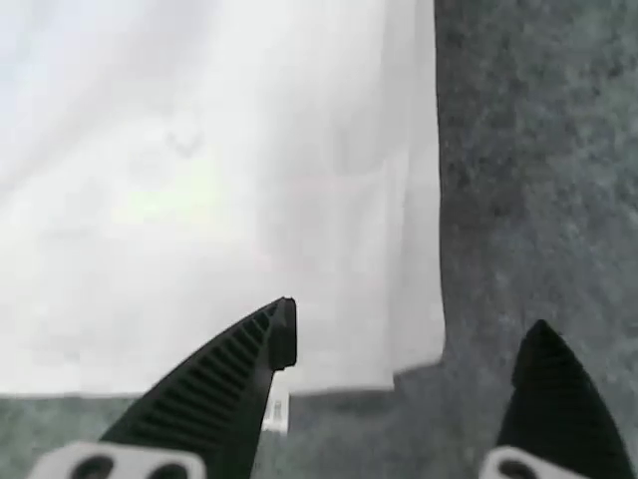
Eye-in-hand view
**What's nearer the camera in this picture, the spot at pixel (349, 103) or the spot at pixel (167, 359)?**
spot at pixel (349, 103)

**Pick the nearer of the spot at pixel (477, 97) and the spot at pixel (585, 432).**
spot at pixel (585, 432)

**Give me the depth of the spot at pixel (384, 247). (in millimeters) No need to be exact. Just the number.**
150

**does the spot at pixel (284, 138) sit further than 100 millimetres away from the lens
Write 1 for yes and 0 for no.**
1

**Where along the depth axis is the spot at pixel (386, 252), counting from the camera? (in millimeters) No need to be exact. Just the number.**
151

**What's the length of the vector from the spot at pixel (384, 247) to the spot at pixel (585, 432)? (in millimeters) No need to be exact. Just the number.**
80

